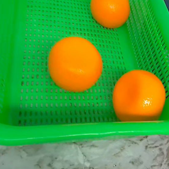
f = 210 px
[request] whats closer to the camera the spot at column 33, row 78 or the green basket at column 69, row 133
[reply] The green basket at column 69, row 133.
[request] How far is the spot at column 29, row 76 from where the picture was taken?
[reply] About 0.320 m.
[request] Is the spot at column 17, row 103 more distant from the camera than 0.2 m?
[reply] Yes.
